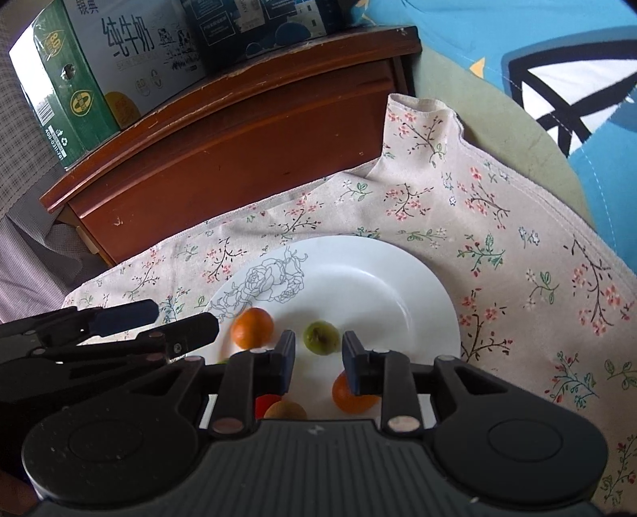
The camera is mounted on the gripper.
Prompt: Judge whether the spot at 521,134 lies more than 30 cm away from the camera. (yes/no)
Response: No

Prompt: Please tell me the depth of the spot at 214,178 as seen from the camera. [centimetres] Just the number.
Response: 31.5

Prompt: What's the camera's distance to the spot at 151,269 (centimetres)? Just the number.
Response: 33.3

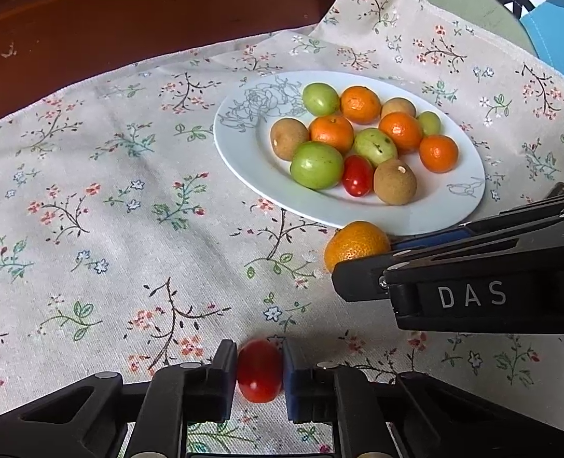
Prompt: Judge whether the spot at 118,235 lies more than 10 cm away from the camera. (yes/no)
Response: Yes

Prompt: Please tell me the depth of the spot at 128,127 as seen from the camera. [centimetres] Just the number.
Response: 28.4

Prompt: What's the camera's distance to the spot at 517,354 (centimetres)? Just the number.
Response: 17.7

